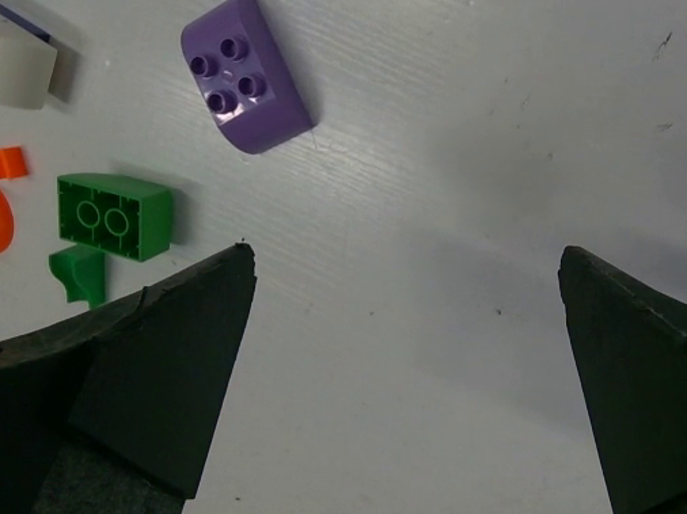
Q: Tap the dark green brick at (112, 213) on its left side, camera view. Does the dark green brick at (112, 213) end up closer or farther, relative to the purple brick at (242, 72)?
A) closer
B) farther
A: A
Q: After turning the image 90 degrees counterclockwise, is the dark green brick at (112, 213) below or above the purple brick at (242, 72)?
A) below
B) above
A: A
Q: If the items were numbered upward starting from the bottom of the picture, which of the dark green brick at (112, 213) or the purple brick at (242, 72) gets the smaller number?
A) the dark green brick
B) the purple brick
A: A
